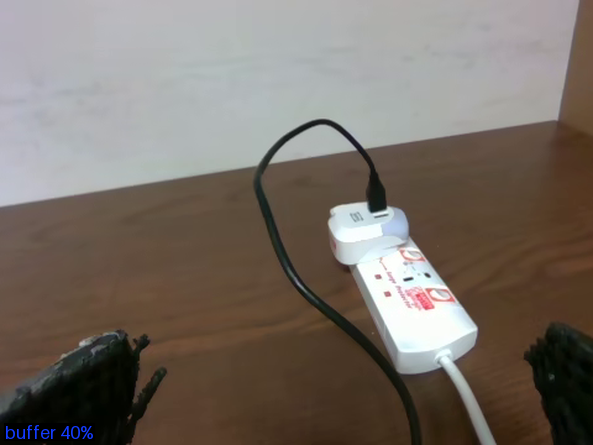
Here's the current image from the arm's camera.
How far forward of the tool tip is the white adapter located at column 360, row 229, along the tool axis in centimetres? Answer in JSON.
{"answer_cm": 23.6}
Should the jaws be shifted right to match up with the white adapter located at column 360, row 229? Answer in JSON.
{"answer": true}
